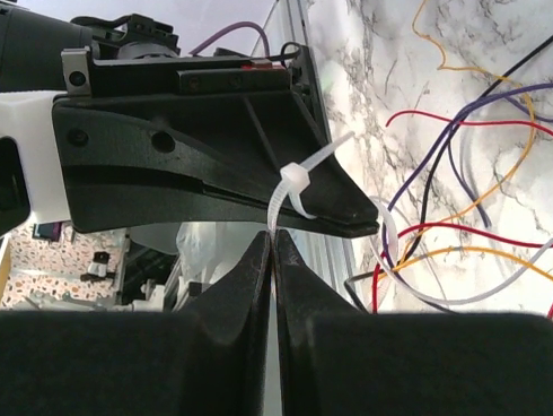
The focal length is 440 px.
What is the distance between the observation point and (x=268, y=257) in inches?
4.58

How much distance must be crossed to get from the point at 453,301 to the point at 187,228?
0.710 meters

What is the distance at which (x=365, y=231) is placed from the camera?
15.1 centimetres

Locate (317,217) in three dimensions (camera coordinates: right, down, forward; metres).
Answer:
(0.014, 0.003, 0.151)

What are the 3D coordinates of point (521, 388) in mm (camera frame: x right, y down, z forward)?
(17, 12, 30)

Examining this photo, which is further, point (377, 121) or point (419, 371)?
point (377, 121)

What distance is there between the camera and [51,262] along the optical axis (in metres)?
3.858

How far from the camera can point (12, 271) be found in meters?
3.920

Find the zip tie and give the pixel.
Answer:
(290, 184)

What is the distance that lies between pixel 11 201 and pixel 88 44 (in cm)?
10.7

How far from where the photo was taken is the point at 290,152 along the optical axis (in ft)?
0.565

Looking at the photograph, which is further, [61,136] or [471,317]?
[61,136]

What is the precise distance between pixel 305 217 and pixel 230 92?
6.4cm

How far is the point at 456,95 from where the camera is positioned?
0.989 ft

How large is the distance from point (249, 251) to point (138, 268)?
139.41 inches

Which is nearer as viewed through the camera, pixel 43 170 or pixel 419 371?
pixel 419 371

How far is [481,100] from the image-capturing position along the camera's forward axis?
0.914ft

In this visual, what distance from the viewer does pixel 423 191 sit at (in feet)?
1.040
